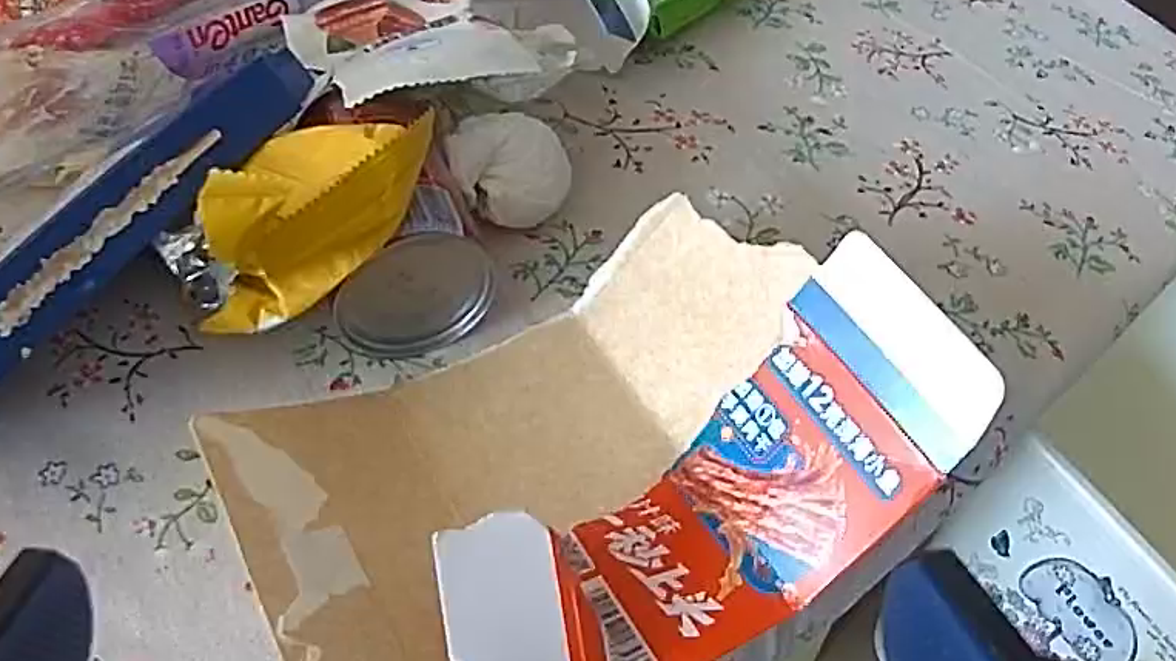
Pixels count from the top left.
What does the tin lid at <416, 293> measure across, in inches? Just about 2.0in.
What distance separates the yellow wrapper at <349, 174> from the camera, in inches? About 10.1in from the camera.
